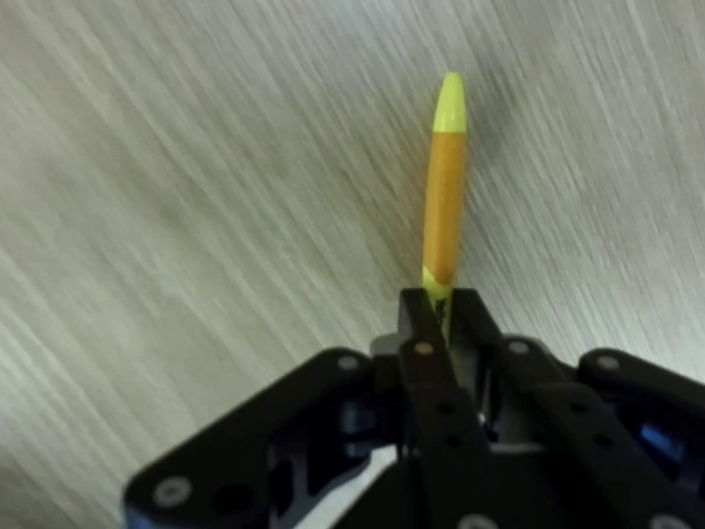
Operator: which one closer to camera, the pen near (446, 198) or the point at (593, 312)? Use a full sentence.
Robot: Weighing the pen near (446, 198) against the point at (593, 312) for camera distance, the nearer is the pen near (446, 198).
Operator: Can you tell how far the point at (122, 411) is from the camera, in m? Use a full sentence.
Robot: The distance between the lens and the point at (122, 411) is 0.188 m.
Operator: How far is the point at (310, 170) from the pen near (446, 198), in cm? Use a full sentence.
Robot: A string stretched from the point at (310, 170) to the pen near (446, 198) would measure 4.2 cm.
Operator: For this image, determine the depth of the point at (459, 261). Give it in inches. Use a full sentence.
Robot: The distance from the camera to the point at (459, 261) is 7.0 in.
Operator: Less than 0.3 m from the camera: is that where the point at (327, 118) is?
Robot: yes
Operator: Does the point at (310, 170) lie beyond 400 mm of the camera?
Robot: no
